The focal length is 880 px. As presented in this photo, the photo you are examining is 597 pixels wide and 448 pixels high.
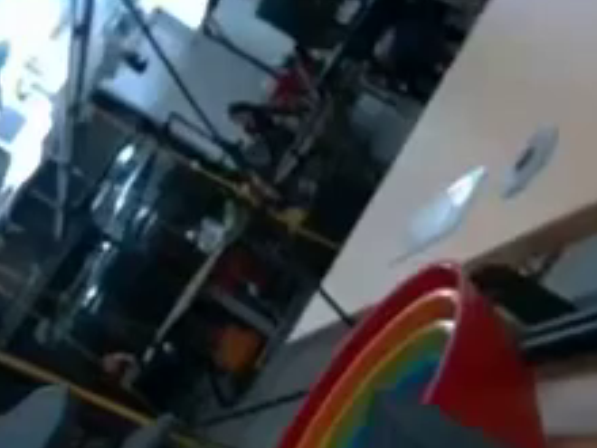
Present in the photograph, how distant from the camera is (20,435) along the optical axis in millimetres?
84

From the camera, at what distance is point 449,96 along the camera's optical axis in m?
1.417

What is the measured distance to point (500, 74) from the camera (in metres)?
1.173

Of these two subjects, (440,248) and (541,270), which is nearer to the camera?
(541,270)

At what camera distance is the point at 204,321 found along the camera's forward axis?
488.0 centimetres

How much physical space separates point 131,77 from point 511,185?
453.9 centimetres

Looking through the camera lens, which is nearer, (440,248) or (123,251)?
(440,248)

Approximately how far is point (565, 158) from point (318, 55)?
4.156m

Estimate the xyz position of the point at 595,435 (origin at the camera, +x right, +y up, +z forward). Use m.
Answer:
(0.166, -0.122, 0.533)

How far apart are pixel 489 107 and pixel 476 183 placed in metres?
0.195

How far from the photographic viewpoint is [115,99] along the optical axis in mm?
5023

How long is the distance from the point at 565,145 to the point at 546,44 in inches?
12.12

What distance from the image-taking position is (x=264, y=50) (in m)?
5.173

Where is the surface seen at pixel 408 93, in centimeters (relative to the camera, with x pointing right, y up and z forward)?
(52.2, 64.5, 458.9)

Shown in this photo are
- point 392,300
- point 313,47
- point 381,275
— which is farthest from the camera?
point 313,47

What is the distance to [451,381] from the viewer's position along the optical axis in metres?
0.488

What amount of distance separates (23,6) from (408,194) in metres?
3.742

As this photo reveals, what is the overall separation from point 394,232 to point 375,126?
3767 mm

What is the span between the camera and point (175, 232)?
498.0 centimetres

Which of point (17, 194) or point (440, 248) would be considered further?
point (17, 194)

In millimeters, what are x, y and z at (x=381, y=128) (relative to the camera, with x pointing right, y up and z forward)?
(415, 502, 4875)

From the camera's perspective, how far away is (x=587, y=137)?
2.421 feet

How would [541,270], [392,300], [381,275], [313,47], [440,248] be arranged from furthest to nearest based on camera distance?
[313,47] > [381,275] > [440,248] > [541,270] > [392,300]
